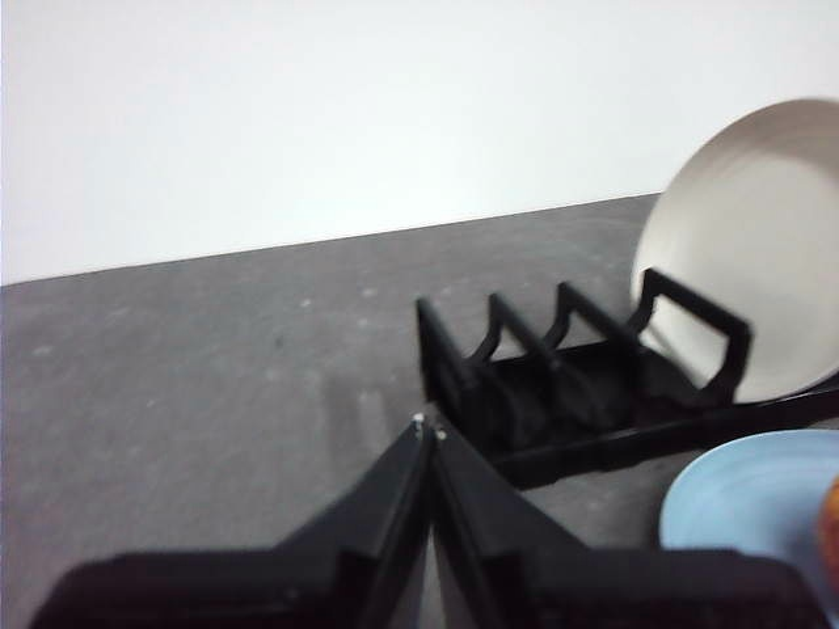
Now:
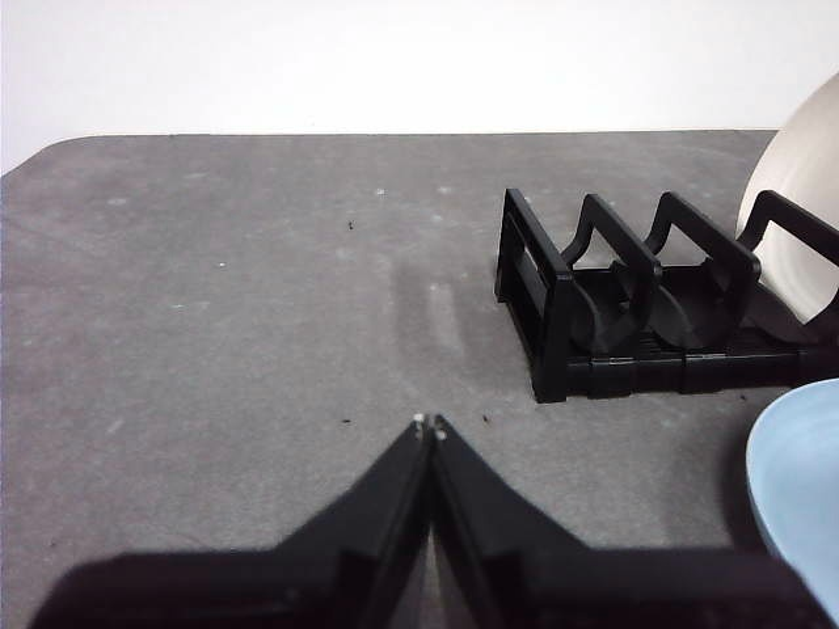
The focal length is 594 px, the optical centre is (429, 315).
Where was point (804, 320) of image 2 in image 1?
[701, 385]
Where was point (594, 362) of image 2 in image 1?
[517, 454]
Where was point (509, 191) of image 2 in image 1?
[419, 302]
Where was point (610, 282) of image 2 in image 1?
[528, 368]
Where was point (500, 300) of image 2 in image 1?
[428, 400]
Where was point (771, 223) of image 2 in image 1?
[661, 295]
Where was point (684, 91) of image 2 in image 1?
[579, 170]
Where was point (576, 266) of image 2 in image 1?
[494, 357]
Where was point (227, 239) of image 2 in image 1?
[155, 375]
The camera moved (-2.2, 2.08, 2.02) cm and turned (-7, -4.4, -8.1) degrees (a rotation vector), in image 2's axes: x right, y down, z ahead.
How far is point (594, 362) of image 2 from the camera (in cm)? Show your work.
In image 1: (517, 454)
Lens distortion: small
With the camera's turn undone = (517, 454) rotated by (7, 4.4, 8.1) degrees = (546, 395)
Disparity in x = 546 - 594 = -48 px
Pixels from centre = 546 - 429 = 117 px
Depth = (focal length × move right - pixels from centre × move ahead) / disparity = (594 × (-2.2) - 117 × 2.02) / (-48) = (-1306.8 - 236.34) / (-48) = -1543.14 / (-48) = 32.1 cm
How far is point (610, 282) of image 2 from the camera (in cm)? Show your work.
In image 1: (528, 368)
Lens distortion: small
With the camera's turn undone = (528, 368) rotated by (7, 4.4, 8.1) degrees = (571, 313)
Disparity in x = 571 - 610 = -39 px
Pixels from centre = 571 - 429 = 142 px
Depth = (focal length × move right - pixels from centre × move ahead) / disparity = (594 × (-2.2) - 142 × 2.02) / (-39) = (-1306.8 - 286.84) / (-39) = -1593.64 / (-39) = 40.9 cm
